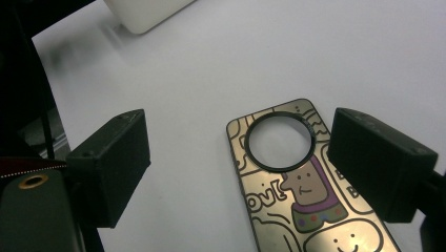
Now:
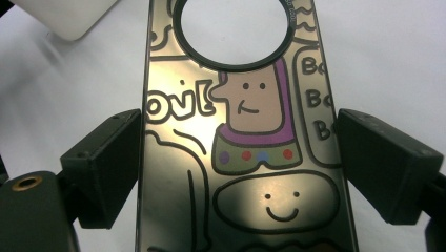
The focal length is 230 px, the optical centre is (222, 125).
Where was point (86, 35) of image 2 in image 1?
[149, 32]
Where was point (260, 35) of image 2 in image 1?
[300, 47]
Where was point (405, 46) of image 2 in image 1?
[422, 67]
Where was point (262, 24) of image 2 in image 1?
[302, 40]
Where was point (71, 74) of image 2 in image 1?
[131, 58]
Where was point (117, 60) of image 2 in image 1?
[173, 53]
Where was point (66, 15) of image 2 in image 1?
[140, 12]
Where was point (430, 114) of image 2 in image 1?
[440, 118]
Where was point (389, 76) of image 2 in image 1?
[407, 87]
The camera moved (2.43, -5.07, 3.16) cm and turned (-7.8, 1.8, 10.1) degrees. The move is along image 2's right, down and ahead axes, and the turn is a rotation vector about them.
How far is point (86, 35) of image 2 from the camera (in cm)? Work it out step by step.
In image 1: (149, 32)
Lens distortion: small
Without the rotation = (149, 32) rotated by (7.8, -1.8, -10.1) degrees = (117, 8)
Shift in x = 117 − 86 = 31 px
Pixels from centre = 117 − 222 = -105 px
Depth = (focal length × move right − pixels from centre × move ahead) ÷ shift = (230 × 2.43 − (-105) × 3.16) ÷ 31 = (558.9 − (-331.8)) ÷ 31 = 890.7 ÷ 31 = 28.7 cm
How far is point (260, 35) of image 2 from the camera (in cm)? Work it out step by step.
In image 1: (300, 47)
Lens distortion: small
Without the rotation = (300, 47) rotated by (7.8, -1.8, -10.1) degrees = (278, -2)
Shift in y = -2 − 35 = -37 px
Pixels from centre = -2 − 125 = -127 px
Depth = (focal length × move down − pixels from centre × move ahead) ÷ shift = (230 × (-5.07) − (-127) × 3.16) ÷ (-37) = (-1166.1 − (-401.32)) ÷ (-37) = -764.78 ÷ (-37) = 20.7 cm
